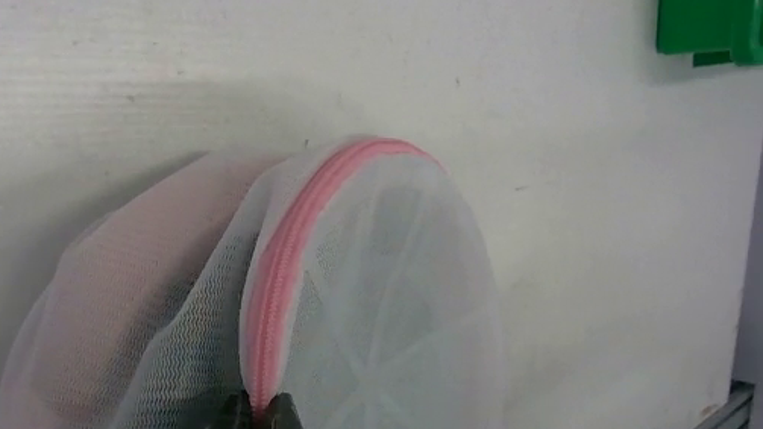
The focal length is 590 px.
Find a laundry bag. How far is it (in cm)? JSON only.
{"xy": [320, 275], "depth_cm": 17.9}
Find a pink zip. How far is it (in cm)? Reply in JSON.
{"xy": [281, 263], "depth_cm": 13.9}
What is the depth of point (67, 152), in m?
0.20
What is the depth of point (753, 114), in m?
0.54
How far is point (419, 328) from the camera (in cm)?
22.3
